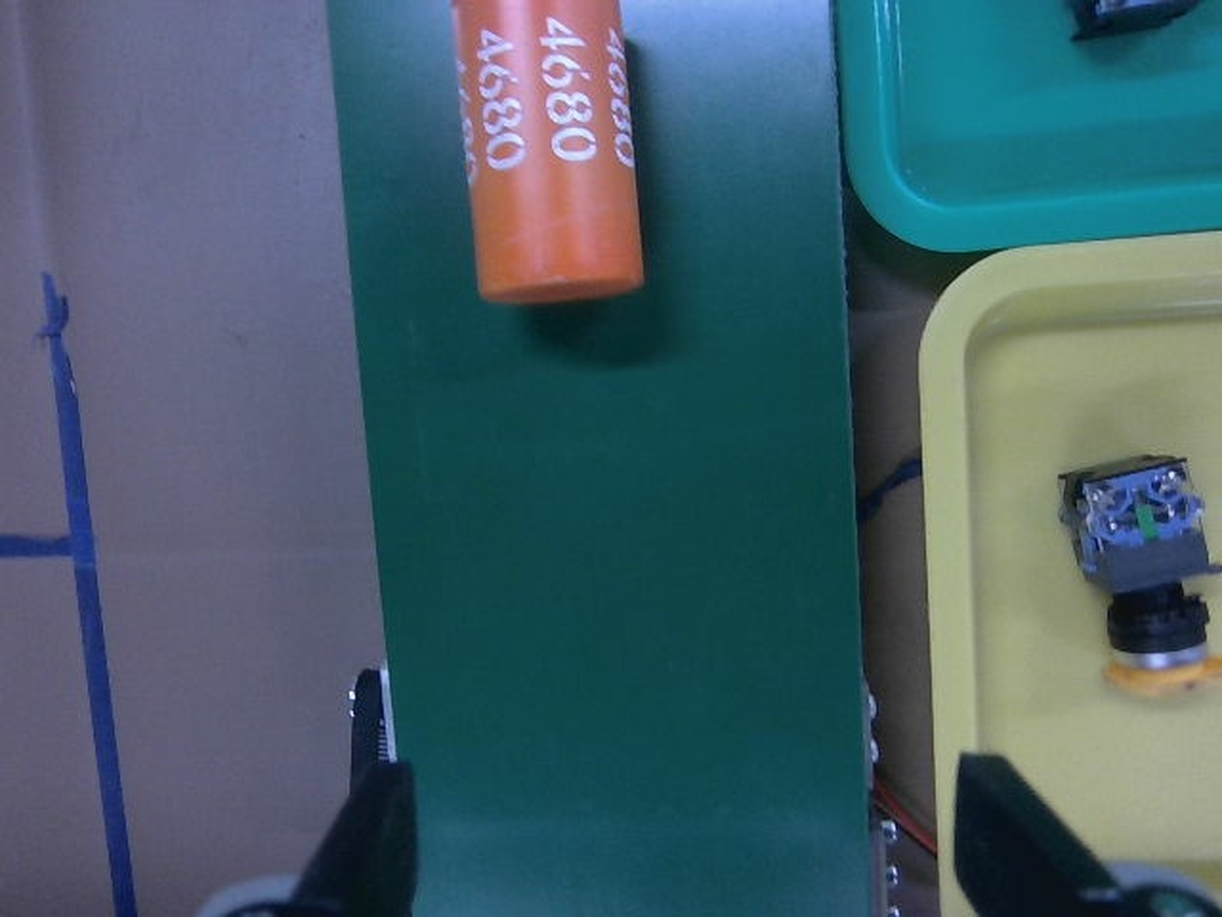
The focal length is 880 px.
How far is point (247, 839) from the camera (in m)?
0.38
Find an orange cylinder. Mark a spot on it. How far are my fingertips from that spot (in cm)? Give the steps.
Where the fingertips would meet: pixel (682, 784), depth ≈ 16.0 cm
Orange cylinder: pixel (548, 151), depth ≈ 21.9 cm
Forward = object depth − fingertip depth = 21.9 − 16.0 = 5.9 cm
Right of the fingertips ≈ -2.9 cm
Down from the fingertips ≈ -13.5 cm
Straight-line distance = √(forward² + right² + down²) = √(5.9² + (-2.9)² + (-13.5)²) = 15.0 cm
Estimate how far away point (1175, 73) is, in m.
0.30
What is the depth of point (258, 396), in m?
0.36
